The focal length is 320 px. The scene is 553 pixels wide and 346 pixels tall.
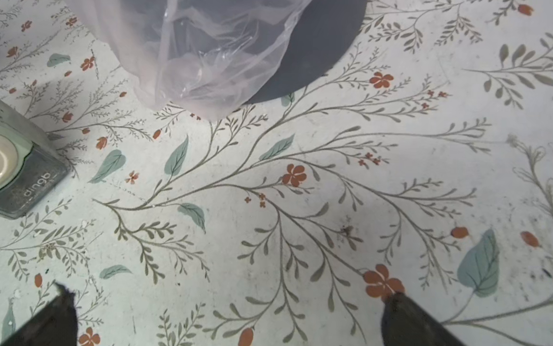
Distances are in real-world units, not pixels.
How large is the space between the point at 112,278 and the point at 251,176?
11.6 centimetres

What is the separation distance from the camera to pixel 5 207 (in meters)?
0.223

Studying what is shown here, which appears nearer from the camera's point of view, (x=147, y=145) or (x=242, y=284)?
(x=242, y=284)

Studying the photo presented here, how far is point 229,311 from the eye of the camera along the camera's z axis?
20.0cm

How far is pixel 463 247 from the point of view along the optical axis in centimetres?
19.7

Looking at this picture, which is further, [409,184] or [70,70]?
[70,70]

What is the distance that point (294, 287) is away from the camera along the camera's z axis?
200 millimetres

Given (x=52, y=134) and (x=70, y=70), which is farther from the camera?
(x=70, y=70)

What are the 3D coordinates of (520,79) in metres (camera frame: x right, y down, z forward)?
(0.155, -0.058, 0.227)

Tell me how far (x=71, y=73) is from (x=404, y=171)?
0.321m

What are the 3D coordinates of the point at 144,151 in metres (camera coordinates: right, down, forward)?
(-0.109, -0.017, 0.253)

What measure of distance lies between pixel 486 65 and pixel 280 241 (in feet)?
0.586

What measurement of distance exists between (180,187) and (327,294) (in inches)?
4.70

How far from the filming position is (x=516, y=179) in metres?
0.206

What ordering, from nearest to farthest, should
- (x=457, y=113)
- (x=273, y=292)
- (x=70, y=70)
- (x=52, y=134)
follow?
(x=273, y=292), (x=457, y=113), (x=52, y=134), (x=70, y=70)

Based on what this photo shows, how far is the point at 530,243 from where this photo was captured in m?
0.194

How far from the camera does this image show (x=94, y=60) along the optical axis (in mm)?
306

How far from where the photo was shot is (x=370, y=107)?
0.236 meters

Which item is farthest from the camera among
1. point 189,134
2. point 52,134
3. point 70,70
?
point 70,70

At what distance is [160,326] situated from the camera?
0.201 metres

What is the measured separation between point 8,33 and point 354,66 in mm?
424

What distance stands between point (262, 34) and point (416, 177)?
0.415ft

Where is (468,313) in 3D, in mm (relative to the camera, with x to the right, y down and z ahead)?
(94, 64, 186)
